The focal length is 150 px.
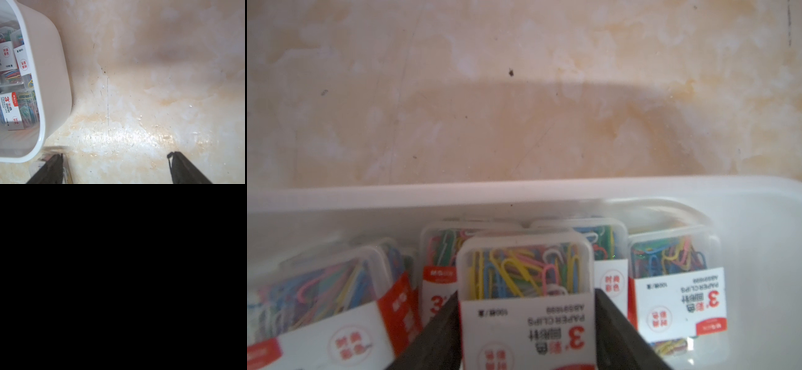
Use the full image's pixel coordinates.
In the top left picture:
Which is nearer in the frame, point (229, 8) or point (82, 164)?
point (229, 8)

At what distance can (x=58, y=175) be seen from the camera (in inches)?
3.62

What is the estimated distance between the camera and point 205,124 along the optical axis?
0.532 ft

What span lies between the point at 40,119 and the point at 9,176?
224 millimetres

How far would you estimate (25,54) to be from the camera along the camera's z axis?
0.169m

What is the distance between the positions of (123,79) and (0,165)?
284 millimetres

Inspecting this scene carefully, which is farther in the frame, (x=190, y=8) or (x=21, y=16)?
(x=190, y=8)

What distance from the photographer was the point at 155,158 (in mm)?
185

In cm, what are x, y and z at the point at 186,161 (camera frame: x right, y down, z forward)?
(3.7, 3.7, 8.8)

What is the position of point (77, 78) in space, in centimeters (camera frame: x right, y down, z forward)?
(-6.0, -1.7, 19.0)

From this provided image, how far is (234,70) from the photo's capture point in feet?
0.478

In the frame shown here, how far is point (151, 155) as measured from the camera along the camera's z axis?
18.5cm

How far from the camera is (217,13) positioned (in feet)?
0.457

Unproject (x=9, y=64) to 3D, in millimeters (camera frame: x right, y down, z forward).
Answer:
(-149, -34, 180)

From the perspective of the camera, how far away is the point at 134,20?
0.158 metres

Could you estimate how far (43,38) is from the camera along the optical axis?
141 mm

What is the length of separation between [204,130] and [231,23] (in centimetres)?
10.3

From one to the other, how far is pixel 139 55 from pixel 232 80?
0.094 meters

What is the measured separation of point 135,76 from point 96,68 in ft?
0.165

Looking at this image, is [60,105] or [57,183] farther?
[60,105]

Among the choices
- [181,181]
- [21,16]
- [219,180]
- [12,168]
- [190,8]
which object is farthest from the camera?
[12,168]

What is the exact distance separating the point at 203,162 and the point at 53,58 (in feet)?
0.648

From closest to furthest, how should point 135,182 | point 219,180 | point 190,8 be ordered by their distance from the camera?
point 190,8
point 219,180
point 135,182
